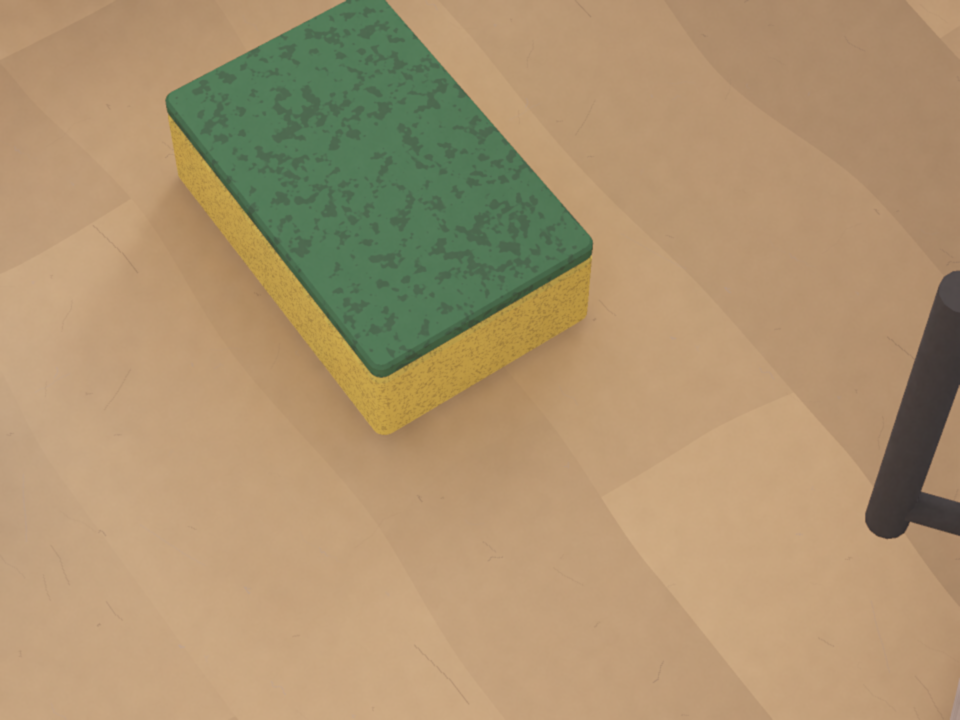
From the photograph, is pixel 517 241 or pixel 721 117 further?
pixel 721 117

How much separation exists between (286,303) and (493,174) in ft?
0.226

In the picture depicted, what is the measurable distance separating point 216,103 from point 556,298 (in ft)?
0.364

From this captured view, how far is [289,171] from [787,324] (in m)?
0.148

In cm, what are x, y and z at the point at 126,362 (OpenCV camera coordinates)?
(-9.9, 0.1, 65.1)

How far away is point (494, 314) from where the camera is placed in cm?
62.4

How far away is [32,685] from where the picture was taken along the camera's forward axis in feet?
1.968

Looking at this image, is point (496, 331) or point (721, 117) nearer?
point (496, 331)

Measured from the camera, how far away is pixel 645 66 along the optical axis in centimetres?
70.7

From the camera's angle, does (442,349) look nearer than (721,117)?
Yes

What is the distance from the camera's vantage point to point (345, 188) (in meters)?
0.636

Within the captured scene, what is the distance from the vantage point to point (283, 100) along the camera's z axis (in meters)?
0.652

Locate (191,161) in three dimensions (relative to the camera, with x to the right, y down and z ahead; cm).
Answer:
(-8.2, -5.7, 66.0)

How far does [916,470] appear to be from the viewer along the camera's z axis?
1.756ft

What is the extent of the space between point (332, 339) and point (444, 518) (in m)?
0.057

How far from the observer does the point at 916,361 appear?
50.4 centimetres

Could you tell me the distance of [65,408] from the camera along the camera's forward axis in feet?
2.109

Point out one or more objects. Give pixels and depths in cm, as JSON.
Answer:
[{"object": "sponge", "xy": [380, 209], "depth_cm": 63.3}]
